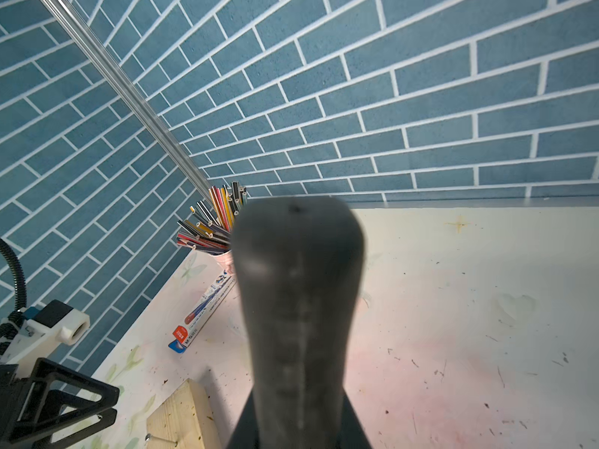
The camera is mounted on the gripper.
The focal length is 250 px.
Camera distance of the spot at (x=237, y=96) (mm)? 522 millimeters
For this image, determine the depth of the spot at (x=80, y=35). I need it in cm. 57.7 centimeters
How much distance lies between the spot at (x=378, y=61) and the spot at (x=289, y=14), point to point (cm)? 14.2 centimeters
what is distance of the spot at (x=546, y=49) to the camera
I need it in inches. 11.2 inches
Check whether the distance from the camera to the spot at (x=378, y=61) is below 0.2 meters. no
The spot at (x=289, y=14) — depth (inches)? 14.6 inches
